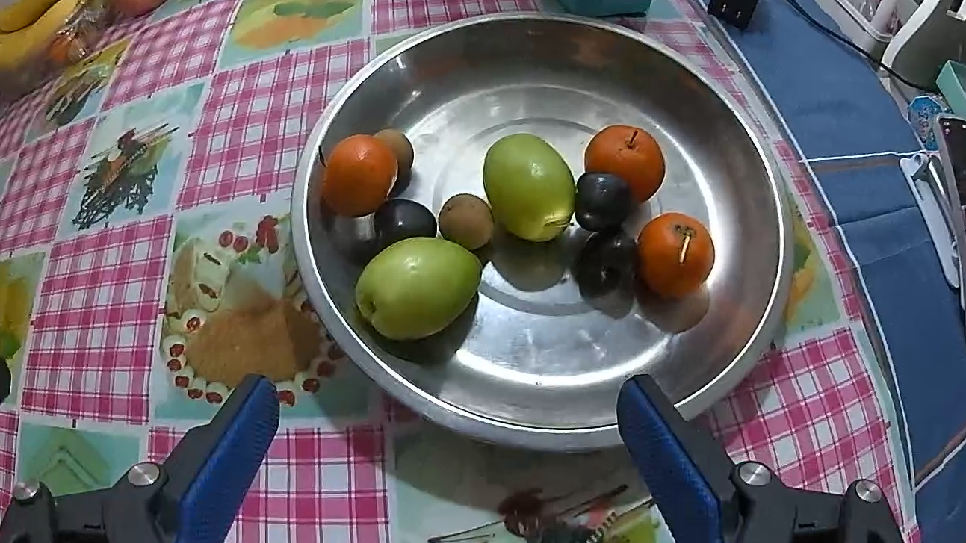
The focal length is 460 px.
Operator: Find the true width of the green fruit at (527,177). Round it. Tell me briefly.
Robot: 4 centimetres, roughly.
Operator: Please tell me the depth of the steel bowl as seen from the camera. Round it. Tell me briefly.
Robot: Approximately 18 centimetres.
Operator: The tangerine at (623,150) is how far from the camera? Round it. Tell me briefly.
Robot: Roughly 19 centimetres from the viewpoint.
